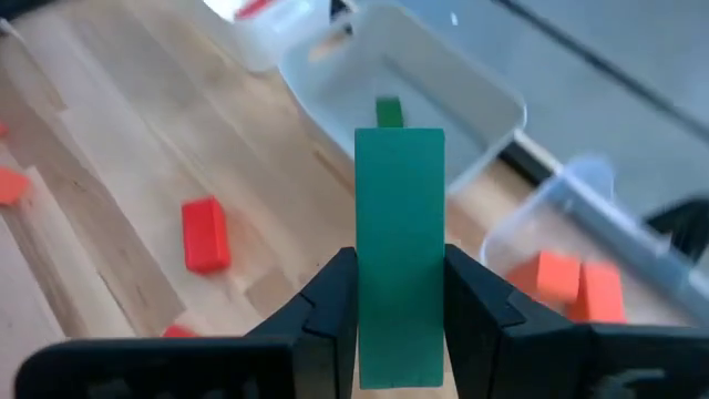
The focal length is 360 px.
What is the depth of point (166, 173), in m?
0.364
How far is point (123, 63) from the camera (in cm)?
42.3
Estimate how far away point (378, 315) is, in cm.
9.6
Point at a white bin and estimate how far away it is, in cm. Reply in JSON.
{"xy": [392, 60], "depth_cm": 40.5}
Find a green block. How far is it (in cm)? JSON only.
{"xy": [400, 155], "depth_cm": 9.5}
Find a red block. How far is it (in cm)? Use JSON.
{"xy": [207, 255], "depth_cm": 29.9}
